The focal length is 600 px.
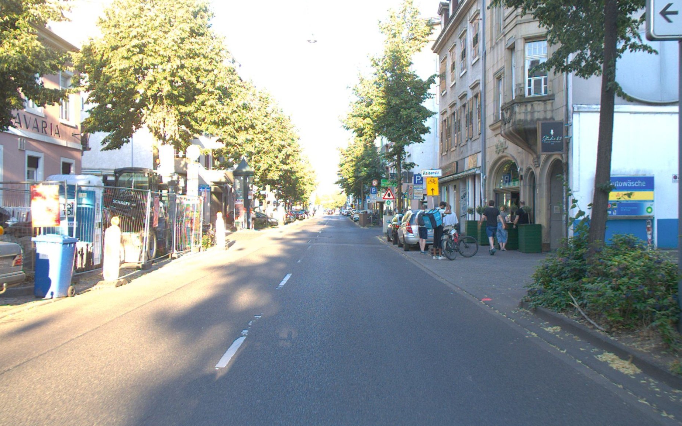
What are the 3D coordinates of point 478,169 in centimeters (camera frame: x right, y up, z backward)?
(680, 205, -2941)

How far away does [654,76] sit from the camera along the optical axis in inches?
729

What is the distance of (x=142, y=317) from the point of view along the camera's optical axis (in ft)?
28.3

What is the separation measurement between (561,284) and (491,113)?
789 inches

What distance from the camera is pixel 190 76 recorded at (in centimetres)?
2270

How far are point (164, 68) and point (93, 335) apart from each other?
1651cm

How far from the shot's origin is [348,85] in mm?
33909

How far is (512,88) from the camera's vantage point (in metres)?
22.1

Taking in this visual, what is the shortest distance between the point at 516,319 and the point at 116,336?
5456 mm

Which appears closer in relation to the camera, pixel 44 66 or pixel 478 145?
pixel 44 66

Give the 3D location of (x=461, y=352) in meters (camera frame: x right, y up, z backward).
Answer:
(1.31, -1.44, -6.47)

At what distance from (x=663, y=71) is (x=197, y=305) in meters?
16.2

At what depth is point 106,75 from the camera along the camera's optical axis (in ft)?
76.9

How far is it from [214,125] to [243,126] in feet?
3.84

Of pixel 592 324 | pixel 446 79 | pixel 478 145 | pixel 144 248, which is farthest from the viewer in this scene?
pixel 446 79

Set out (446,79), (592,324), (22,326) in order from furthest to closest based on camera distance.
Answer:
(446,79) → (22,326) → (592,324)

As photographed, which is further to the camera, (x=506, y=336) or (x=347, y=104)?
(x=347, y=104)

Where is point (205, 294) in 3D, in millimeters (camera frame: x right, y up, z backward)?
(-2518, -1451, -11145)

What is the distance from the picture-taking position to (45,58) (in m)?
12.0

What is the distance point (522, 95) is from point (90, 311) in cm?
1627

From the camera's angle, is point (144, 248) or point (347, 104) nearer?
point (144, 248)

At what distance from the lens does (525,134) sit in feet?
68.7

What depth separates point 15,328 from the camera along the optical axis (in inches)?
315
